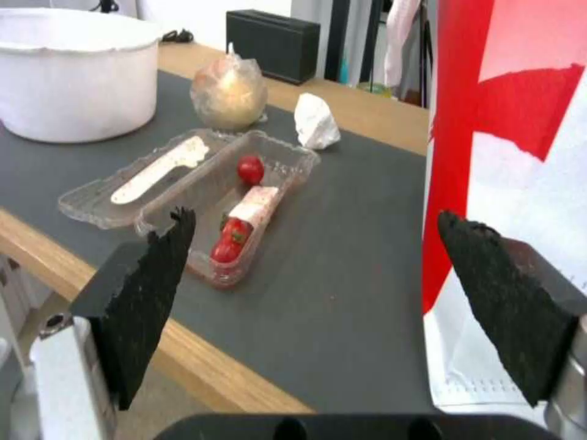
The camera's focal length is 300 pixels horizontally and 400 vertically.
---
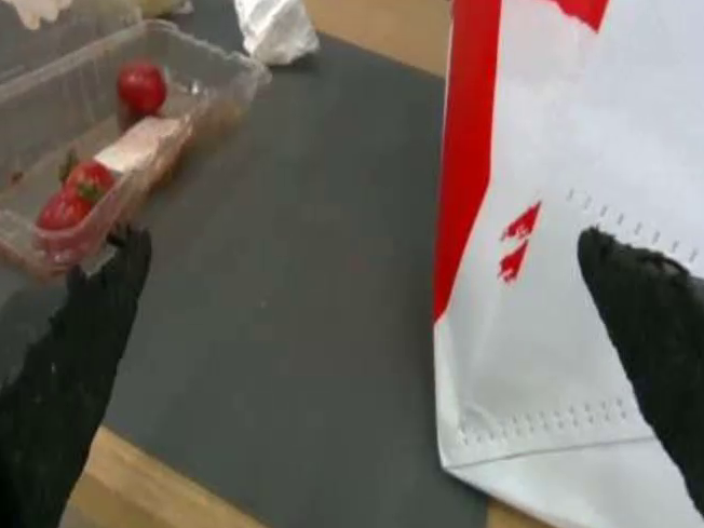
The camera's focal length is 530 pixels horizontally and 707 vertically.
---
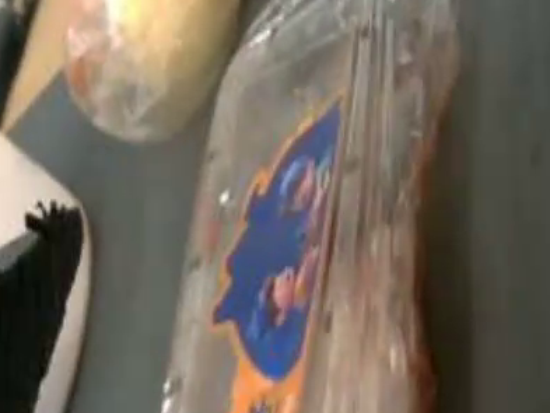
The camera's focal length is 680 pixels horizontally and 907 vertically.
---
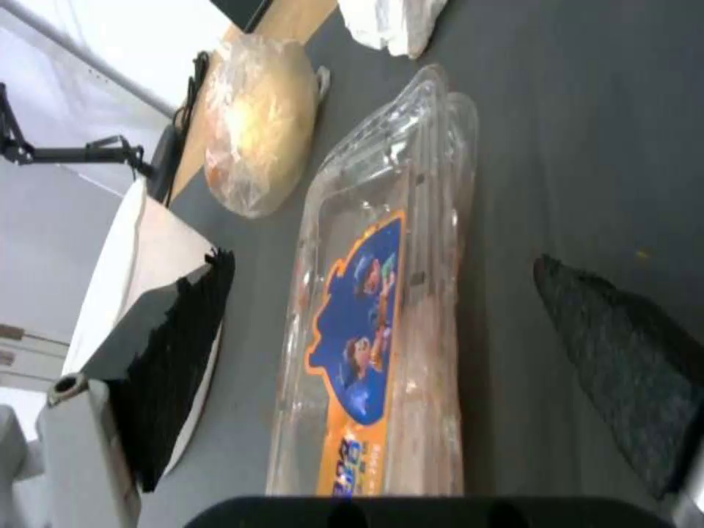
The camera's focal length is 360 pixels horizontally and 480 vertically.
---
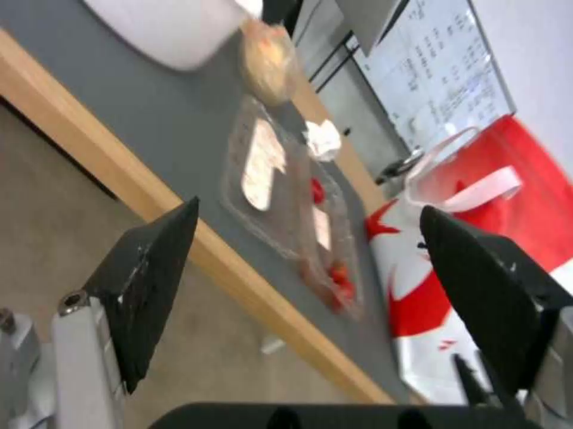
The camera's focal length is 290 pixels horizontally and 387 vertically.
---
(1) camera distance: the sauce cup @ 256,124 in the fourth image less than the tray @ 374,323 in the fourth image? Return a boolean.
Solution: False
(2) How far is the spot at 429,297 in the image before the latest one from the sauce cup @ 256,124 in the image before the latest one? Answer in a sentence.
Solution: The Euclidean distance from the spot at 429,297 in the image before the latest one to the sauce cup @ 256,124 in the image before the latest one measures 18.8 centimeters.
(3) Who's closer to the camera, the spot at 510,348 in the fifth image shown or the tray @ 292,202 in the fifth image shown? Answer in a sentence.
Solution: Between the spot at 510,348 in the fifth image shown and the tray @ 292,202 in the fifth image shown, the one more in the foreground is the spot at 510,348 in the fifth image shown.
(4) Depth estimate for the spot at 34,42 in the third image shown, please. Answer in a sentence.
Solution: The camera is separated from the spot at 34,42 in the third image shown by 76.5 centimeters.
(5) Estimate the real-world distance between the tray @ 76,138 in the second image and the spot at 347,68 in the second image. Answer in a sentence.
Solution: Taking depth into account, the tray @ 76,138 in the second image and the spot at 347,68 in the second image are 24.0 centimeters apart.
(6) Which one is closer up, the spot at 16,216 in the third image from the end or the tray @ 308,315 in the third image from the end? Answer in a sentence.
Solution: Measured from the camera, the closer of the spot at 16,216 in the third image from the end and the tray @ 308,315 in the third image from the end is the tray @ 308,315 in the third image from the end.
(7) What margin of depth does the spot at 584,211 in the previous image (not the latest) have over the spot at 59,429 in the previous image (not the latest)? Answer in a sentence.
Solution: Measured from the camera, the spot at 584,211 in the previous image (not the latest) sits behind the spot at 59,429 in the previous image (not the latest) by 6.7 centimeters.
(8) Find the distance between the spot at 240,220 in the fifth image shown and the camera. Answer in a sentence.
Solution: The depth of the spot at 240,220 in the fifth image shown is 28.2 centimeters.
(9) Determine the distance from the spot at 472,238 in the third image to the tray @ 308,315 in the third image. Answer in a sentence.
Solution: The estimated distance from the tray @ 308,315 in the third image to the spot at 472,238 in the third image is 5.0 centimeters.
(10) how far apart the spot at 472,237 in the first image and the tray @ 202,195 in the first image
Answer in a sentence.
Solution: The tray @ 202,195 in the first image lies at a distance from the spot at 472,237 in the first image of about 26.4 centimeters.
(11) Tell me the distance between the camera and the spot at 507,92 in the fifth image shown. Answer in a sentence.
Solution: From the lens, the spot at 507,92 in the fifth image shown is about 285.7 centimeters away.
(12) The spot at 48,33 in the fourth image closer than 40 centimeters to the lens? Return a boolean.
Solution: False
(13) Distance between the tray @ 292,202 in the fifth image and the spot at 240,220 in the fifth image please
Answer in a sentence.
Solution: A straight line from the tray @ 292,202 in the fifth image to the spot at 240,220 in the fifth image would be 12.1 centimeters long.
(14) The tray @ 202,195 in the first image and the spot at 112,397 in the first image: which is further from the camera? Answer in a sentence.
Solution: Of the tray @ 202,195 in the first image and the spot at 112,397 in the first image, the camera is farther from the tray @ 202,195 in the first image.
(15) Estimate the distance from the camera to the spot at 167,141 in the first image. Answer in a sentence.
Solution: In camera coordinates, the spot at 167,141 in the first image has a depth of 41.3 centimeters.
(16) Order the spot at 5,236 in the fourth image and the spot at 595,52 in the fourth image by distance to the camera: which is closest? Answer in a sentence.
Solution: In the depth comparison of the spot at 5,236 in the fourth image and the spot at 595,52 in the fourth image, the closer one is the spot at 595,52 in the fourth image.
